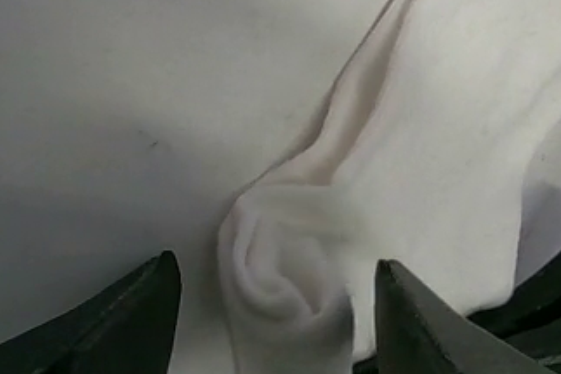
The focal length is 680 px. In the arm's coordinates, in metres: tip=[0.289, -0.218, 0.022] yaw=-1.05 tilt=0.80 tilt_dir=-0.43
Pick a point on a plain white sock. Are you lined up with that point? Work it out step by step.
Plain white sock: at (525, 65)
Going straight down, the gripper lands at: (261, 266)
Gap right in the image ≈ 0.101 m
Gap up in the image ≈ 0.027 m
Image right, in the arm's axes = (cos(yaw), sin(yaw)) = (cos(-1.05), sin(-1.05)) = (0.498, -0.867)
Image up, in the arm's axes = (-sin(yaw), cos(yaw)) = (0.867, 0.498)
Move = gap right × image right + gap up × image up = 0.101 × (0.498, -0.867) + 0.027 × (0.867, 0.498) = (0.074, -0.074) m
New position = tip + move = (0.289, -0.218) + (0.074, -0.074) = (0.363, -0.292) m
Length of the move = √(0.074² + (-0.074)²) = 0.105 m
Lined up (within 0.02 m)? 0.105 ≥ 0.02, so no
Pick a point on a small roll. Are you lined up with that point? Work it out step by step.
Small roll: at (285, 273)
Going straight down, the gripper lands at: (261, 266)
Gap right in the image ≈ 0.006 m
Gap up in the image ≈ -0.003 m
Image right, in the arm's axes = (cos(yaw), sin(yaw)) = (cos(-1.05), sin(-1.05)) = (0.498, -0.867)
Image up, in the arm's axes = (-sin(yaw), cos(yaw)) = (0.867, 0.498)
Move = gap right × image right + gap up × image up = 0.006 × (0.498, -0.867) + (-0.003) × (0.867, 0.498) = (0.000, -0.007) m
New position = tip + move = (0.289, -0.218) + (0.000, -0.007) = (0.289, -0.225) m
Length of the move = √(0.000² + (-0.007)²) = 0.007 m
Lined up (within 0.02 m)? 0.007 < 0.02, so yes
